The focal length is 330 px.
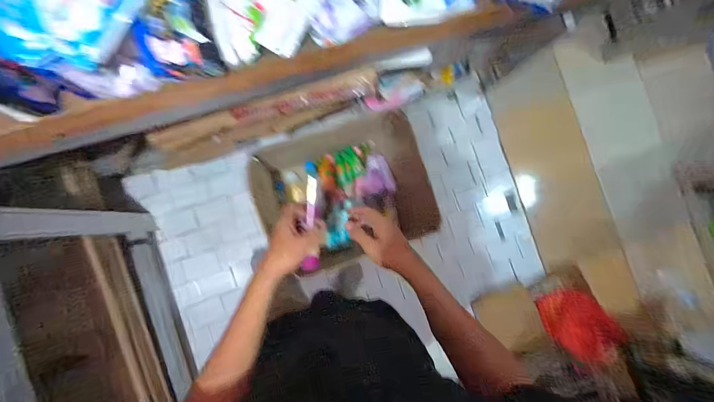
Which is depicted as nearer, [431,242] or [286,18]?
[286,18]

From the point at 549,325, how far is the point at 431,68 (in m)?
1.22

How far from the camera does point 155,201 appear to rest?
1.34 metres

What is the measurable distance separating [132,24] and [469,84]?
1277 millimetres

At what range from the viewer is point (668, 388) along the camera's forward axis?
3.758ft

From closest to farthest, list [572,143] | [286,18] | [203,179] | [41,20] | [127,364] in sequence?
1. [41,20]
2. [286,18]
3. [127,364]
4. [203,179]
5. [572,143]

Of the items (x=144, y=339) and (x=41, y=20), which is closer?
(x=41, y=20)

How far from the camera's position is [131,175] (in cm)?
131.3

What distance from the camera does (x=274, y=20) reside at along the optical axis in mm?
641

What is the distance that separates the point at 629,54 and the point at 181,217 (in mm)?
2123

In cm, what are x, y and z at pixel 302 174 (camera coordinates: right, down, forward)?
(-16.2, -7.8, 97.3)

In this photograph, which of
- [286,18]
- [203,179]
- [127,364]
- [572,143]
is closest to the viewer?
[286,18]

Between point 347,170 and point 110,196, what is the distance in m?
1.03

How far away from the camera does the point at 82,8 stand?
48.5cm

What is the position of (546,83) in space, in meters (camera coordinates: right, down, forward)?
(0.960, -0.592, 1.671)

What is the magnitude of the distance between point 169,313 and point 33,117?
3.027 feet

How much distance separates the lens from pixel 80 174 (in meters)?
1.04

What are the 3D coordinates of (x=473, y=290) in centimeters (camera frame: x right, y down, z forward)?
(51.8, 39.5, 146.4)

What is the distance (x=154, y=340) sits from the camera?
1154 millimetres

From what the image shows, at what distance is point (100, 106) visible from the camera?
708 mm

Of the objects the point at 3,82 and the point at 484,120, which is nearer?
the point at 3,82

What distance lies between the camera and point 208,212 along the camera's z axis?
1.40 meters

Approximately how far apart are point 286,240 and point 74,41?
0.43m
